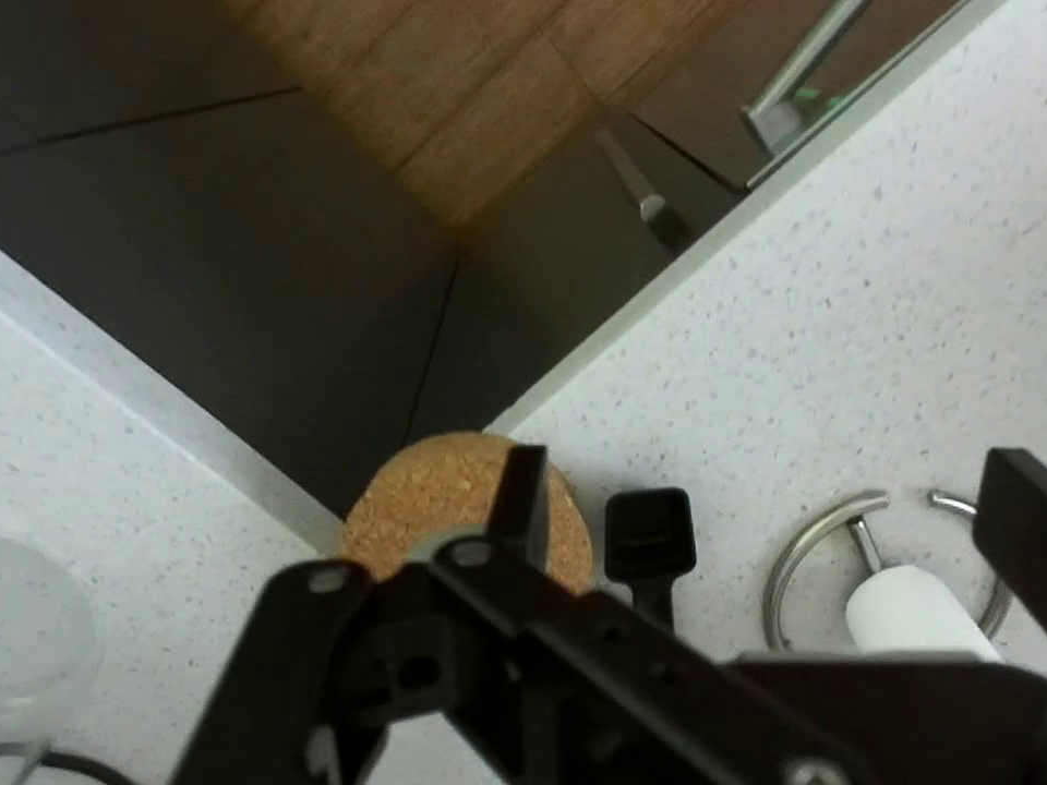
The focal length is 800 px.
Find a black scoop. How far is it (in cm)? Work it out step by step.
Position in the image: (651, 533)
Endpoints: (603, 559), (696, 559)
Size in the image = 696 − 603 = 93 px
Physical size ≈ 4.6 cm
Distance = focal length × physical size ÷ size in the image = 800 × 4.6 ÷ 93 = 39.6 cm
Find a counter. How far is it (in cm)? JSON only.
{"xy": [865, 306], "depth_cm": 36.7}
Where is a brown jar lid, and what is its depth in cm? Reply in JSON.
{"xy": [423, 484], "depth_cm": 34.6}
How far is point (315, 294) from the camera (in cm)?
63.8
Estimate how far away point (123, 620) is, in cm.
39.6
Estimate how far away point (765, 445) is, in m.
0.390
